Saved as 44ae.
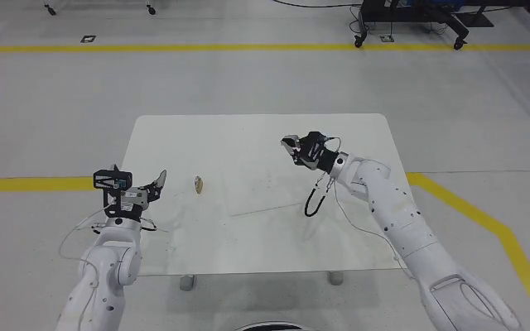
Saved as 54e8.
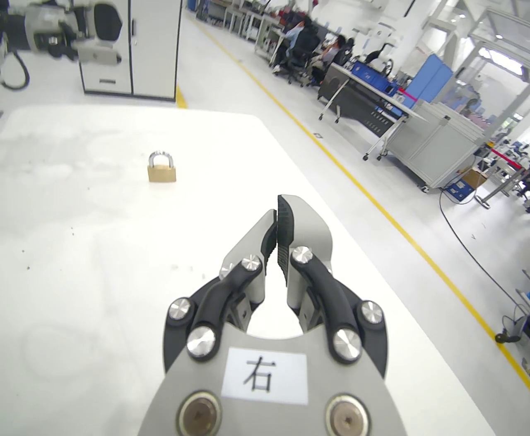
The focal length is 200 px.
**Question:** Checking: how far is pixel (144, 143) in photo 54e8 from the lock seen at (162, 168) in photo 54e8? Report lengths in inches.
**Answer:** 5.1 in.

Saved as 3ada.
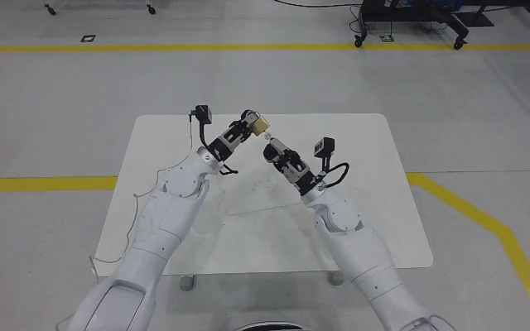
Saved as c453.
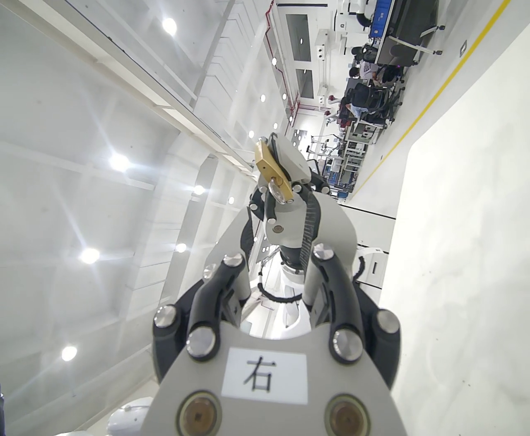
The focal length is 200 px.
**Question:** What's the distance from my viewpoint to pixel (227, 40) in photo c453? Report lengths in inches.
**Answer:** 165.9 in.

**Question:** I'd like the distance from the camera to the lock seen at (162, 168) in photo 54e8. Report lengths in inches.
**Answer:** 13.6 in.

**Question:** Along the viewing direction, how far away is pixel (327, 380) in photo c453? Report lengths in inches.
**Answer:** 2.1 in.

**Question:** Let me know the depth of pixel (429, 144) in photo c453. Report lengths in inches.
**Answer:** 18.7 in.

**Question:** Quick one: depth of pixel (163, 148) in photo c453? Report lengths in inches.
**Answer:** 157.1 in.

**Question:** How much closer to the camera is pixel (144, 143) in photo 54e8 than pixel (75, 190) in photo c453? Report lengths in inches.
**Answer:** 90.7 in.

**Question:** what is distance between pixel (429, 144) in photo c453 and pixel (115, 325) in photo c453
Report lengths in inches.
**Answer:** 211.2 in.

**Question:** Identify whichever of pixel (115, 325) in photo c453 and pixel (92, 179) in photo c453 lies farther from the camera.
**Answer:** Pixel (115, 325) in photo c453.

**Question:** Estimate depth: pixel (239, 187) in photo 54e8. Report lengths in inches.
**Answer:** 16.2 in.

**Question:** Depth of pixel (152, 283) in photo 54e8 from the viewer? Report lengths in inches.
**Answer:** 9.6 in.

